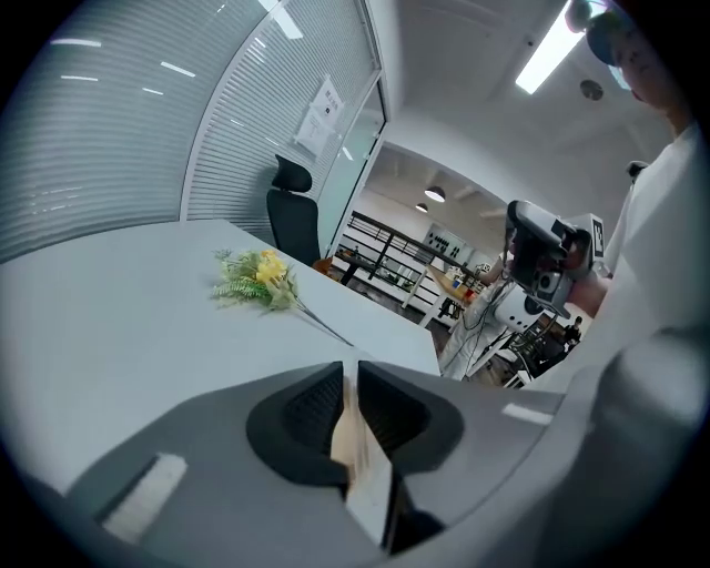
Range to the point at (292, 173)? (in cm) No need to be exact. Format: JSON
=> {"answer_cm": 78}
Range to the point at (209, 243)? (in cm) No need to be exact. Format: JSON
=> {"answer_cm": 43}
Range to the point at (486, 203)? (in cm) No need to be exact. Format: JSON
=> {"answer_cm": 323}
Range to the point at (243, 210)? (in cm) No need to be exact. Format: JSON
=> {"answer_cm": 76}
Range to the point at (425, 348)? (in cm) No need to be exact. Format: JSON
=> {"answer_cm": 43}
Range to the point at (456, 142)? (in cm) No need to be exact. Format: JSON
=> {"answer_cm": 180}
